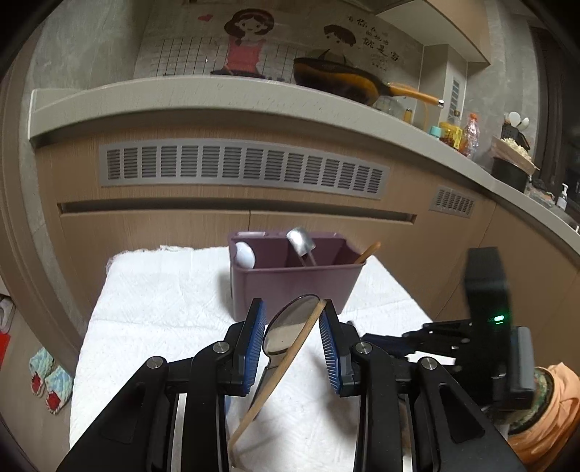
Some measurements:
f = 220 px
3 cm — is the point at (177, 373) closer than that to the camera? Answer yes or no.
No
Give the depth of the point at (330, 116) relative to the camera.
33.2 cm
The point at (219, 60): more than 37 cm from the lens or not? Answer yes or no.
Yes
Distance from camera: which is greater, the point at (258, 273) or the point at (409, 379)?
The point at (258, 273)
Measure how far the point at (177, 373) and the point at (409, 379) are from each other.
8.5 cm
